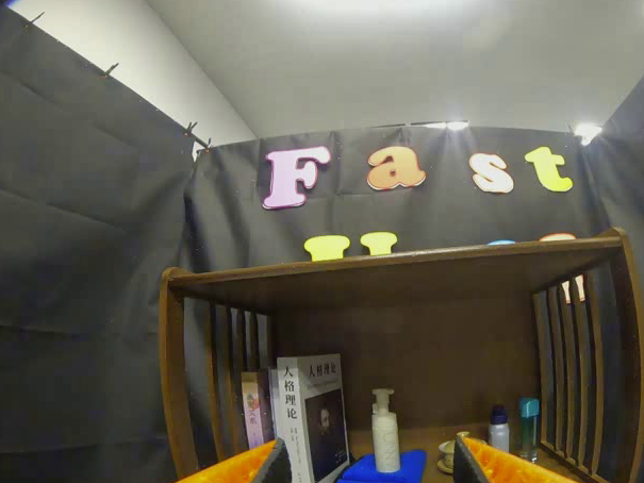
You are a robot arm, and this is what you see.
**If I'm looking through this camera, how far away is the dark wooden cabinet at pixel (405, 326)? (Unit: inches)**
24.8 in

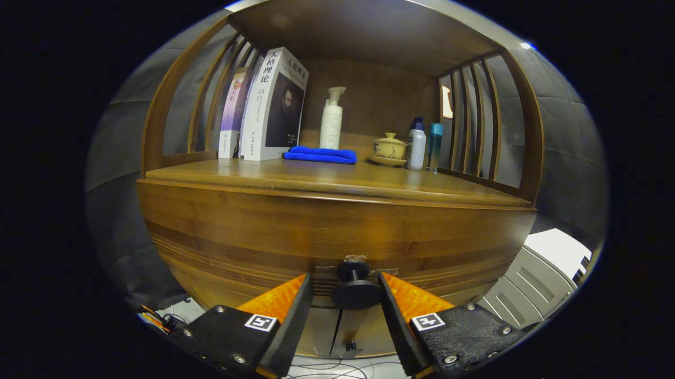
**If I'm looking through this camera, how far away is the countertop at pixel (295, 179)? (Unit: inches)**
5.7 in

